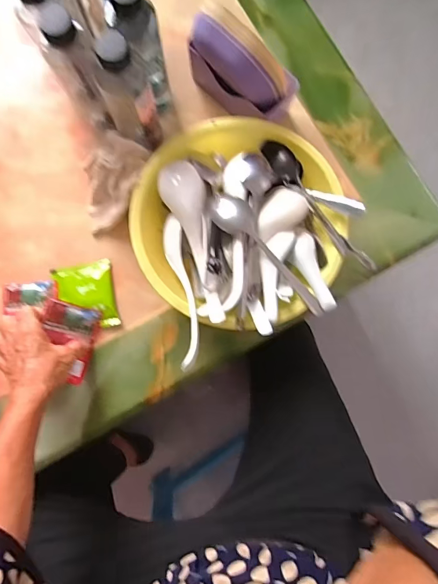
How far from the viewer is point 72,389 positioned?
19.52 inches

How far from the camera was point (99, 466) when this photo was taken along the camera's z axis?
0.630 meters

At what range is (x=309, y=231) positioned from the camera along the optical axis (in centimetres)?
47.3

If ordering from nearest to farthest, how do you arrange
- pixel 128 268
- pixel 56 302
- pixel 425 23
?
pixel 56 302 < pixel 128 268 < pixel 425 23

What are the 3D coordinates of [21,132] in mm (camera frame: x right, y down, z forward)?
(-279, -224, 541)

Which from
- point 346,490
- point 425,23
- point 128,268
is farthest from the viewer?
point 425,23

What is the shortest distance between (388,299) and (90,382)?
825 millimetres

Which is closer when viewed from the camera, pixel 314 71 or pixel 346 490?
pixel 346 490

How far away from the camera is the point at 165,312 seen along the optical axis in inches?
19.91

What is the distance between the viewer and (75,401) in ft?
1.620

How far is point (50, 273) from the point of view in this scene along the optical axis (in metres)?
0.513

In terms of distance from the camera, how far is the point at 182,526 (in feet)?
1.454

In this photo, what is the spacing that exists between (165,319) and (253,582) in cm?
29.4

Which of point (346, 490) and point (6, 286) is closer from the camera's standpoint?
point (346, 490)

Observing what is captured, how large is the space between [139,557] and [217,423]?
534 millimetres

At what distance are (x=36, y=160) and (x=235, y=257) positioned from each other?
325mm

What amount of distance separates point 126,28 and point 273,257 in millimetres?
284

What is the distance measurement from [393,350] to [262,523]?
0.793m

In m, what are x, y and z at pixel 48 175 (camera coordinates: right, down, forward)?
(-0.237, -0.161, 0.534)

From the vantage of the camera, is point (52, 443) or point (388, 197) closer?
point (52, 443)

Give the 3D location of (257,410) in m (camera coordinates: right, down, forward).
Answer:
(0.051, 0.157, 0.511)

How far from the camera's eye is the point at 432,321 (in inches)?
39.91

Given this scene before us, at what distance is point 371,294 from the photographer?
103.3 centimetres
